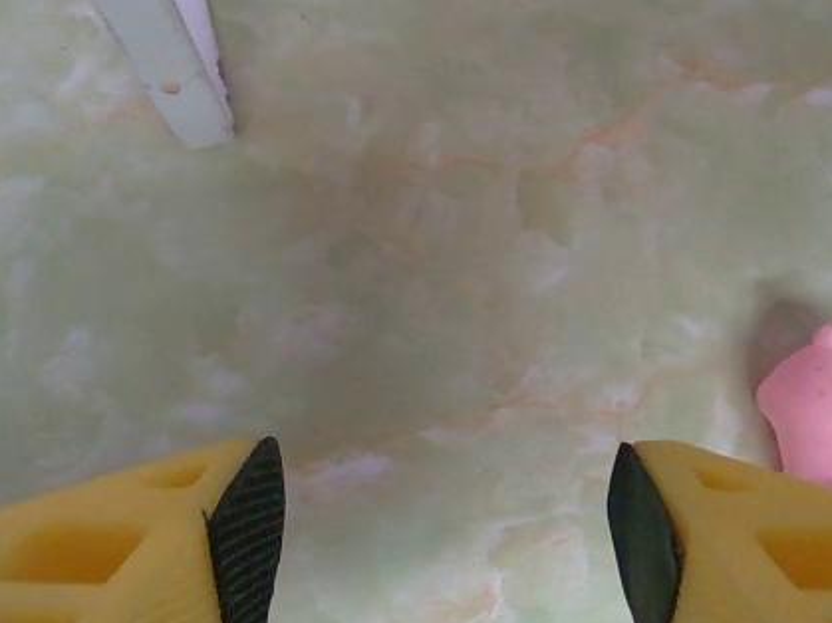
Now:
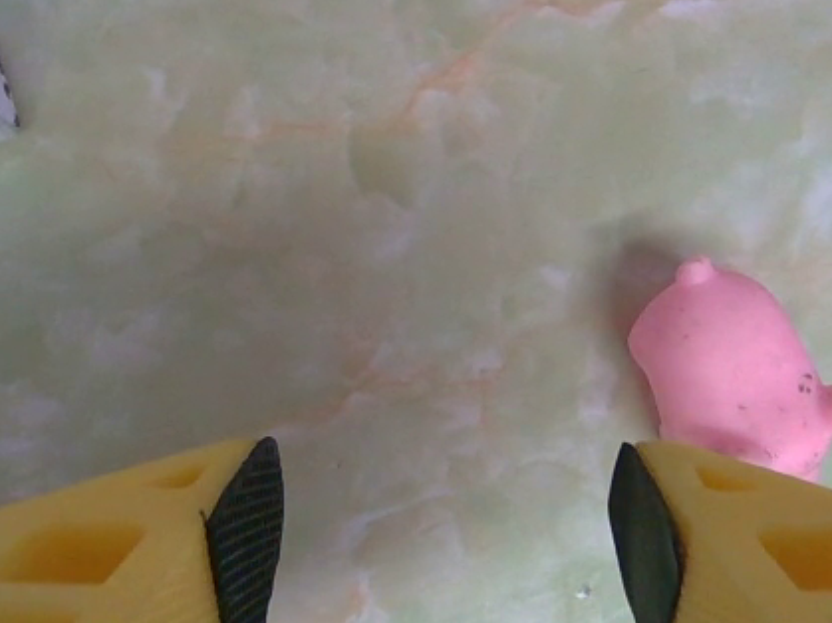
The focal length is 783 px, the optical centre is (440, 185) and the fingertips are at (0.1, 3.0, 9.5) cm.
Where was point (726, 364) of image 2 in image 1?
out of view
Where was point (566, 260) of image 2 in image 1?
[704, 313]
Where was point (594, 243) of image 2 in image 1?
[730, 300]
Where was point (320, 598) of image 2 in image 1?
[457, 591]
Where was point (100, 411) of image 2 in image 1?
[279, 391]
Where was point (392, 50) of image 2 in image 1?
[561, 104]
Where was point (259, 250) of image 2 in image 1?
[429, 268]
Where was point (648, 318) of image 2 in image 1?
[781, 374]
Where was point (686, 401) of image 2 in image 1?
[816, 453]
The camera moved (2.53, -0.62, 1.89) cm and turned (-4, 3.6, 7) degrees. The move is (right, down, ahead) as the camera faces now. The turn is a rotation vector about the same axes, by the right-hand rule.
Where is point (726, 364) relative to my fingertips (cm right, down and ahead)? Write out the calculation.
Match in image 1: out of view, so can't triangulate
Estimated depth ~ 14.1 cm
Right of the camera = (x - centre x) * depth / focal length = (726 - 440) * 14.1 / 783 = 5.2 cm
Down from the camera = (y - centre y) * depth / focal length = (364 - 185) * 14.1 / 783 = 3.2 cm
From the fingertips = (right, down, depth) - fingertips = (5.2, 3.2, 14.1) - (0.1, 3.0, 9.5) = (5.1, 0.2, 4.6) cm
Would closing now pinch that exact spot? no
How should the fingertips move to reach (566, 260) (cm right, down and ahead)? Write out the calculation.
Match in image 1: (704, 313)
Lens distortion: small
Corrected for the turn = (704, 313) rotated by (4, -3.6, -7) degrees = (659, 226)
Parallax in x = 659 - 566 = 93 px
Pixels from centre = 659 - 440 = 219 px
Depth = (focal length * move right - pixels from centre * move ahead) / parallax = (783 * 2.53 - 219 * 1.89) / 93 = (1980.99 - 413.91) / 93 = 1567.08 / 93 = 16.9 cm
Right of the camera = (x - centre x) * depth / focal length = (566 - 440) * 16.9 / 783 = 2.7 cm
Down from the camera = (y - centre y) * depth / focal length = (260 - 185) * 16.9 / 783 = 1.6 cm
From the fingertips = (right, down, depth) - fingertips = (2.7, 1.6, 16.9) - (0.1, 3.0, 9.5) = (2.6, -1.4, 7.4) cm
Would closing now pinch that exact spot? no
